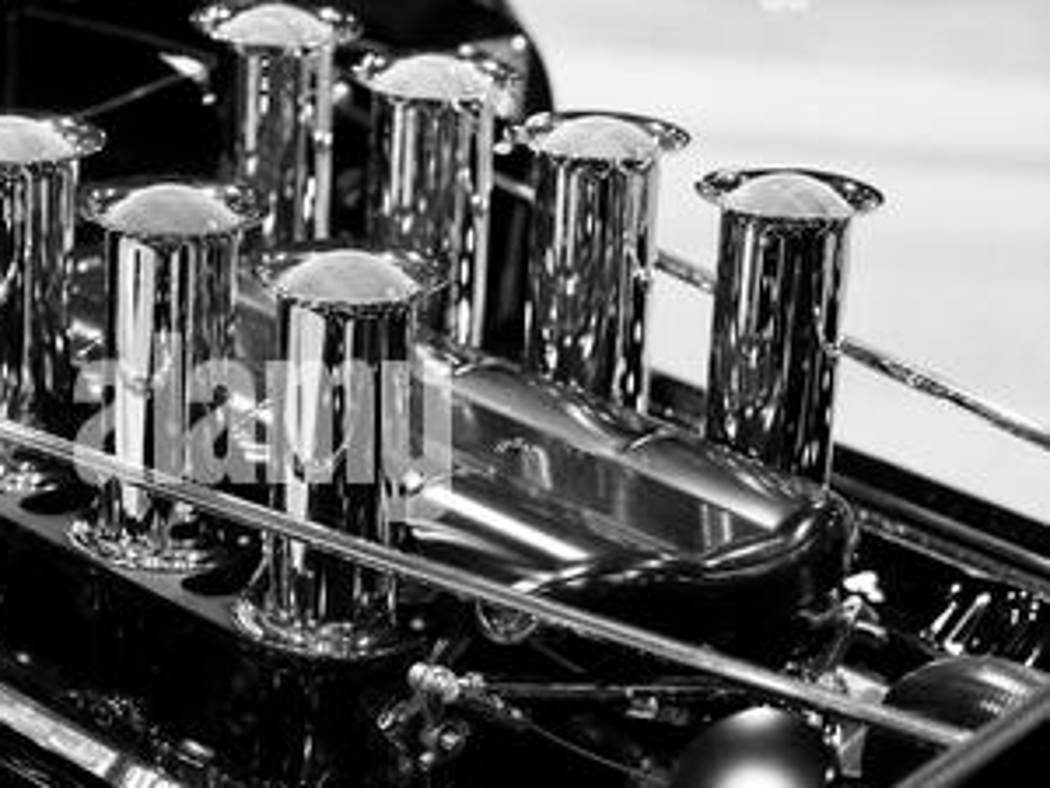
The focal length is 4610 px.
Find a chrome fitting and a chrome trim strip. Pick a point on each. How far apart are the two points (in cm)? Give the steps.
Chrome fitting: pixel (8, 285), depth ~ 208.3 cm
Chrome trim strip: pixel (15, 712), depth ~ 204.8 cm
Gap across the image ~ 19.1 cm
Depth gap = 208.3 - 204.8 = 3.5 cm
Total distance = sqrt(gap across the image**2 + depth gap**2) = sqrt(19.1**2 + 3.5**2) = 19.4 cm
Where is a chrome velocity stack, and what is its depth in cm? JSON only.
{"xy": [337, 446], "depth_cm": 191.9}
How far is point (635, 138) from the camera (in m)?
2.108
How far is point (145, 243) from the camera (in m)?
1.967
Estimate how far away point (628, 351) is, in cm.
213.7
